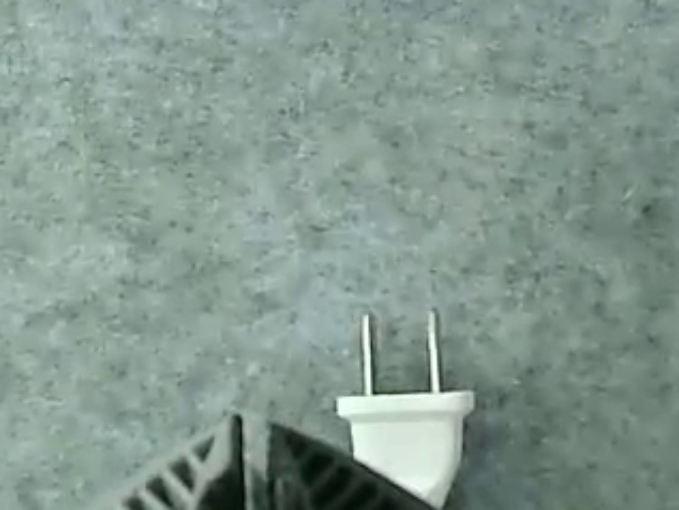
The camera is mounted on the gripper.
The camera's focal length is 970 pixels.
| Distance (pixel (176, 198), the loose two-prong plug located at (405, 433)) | 6.6 cm |
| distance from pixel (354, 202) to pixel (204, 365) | 4.3 cm |
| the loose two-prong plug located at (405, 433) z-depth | 16.2 cm |
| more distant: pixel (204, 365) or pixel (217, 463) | pixel (204, 365) |
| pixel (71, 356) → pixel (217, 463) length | 7.3 cm |
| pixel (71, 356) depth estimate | 17.9 cm |
